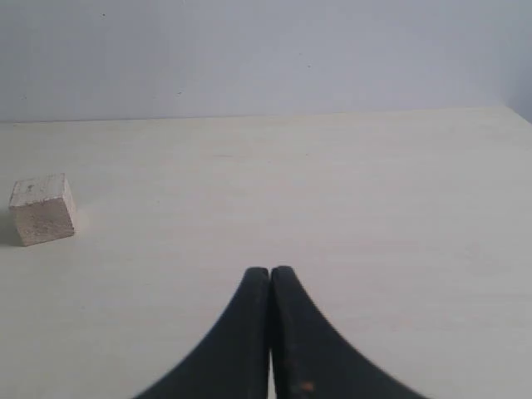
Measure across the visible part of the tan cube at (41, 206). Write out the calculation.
Physical size ≈ 6.9 cm
Edges: (35, 178), (49, 241)
Apparent size = √((49 − 35)² + (241 − 178)²) = 65 px
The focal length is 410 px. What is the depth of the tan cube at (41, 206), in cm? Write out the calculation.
Depth = focal length × physical size ÷ apparent size = 410 × 6.9 ÷ 65 = 43.5 cm
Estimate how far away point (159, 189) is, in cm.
51.1
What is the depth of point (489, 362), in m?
0.308
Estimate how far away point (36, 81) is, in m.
0.656
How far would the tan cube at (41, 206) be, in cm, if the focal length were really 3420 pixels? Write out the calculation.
Depth = focal length × physical size ÷ apparent size = 3420 × 6.9 ÷ 65 = 363.0 cm
